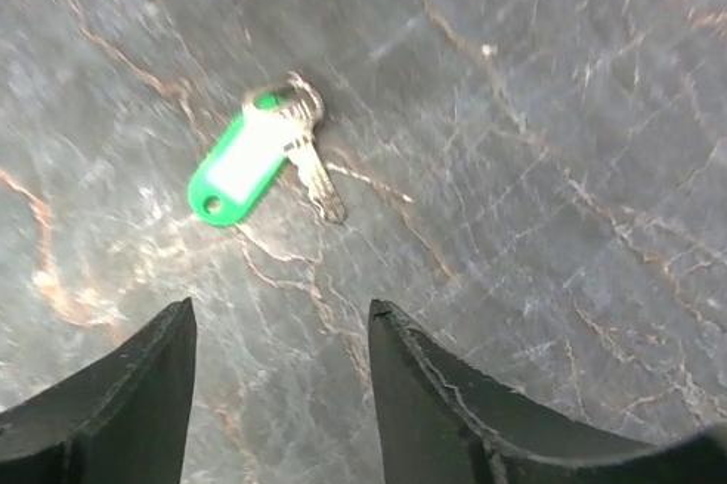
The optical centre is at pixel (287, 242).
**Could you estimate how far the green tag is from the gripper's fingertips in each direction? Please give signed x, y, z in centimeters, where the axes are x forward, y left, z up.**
6.3, 1.5, 4.0

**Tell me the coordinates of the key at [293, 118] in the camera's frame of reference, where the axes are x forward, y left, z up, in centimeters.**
21.4, -0.2, 4.1

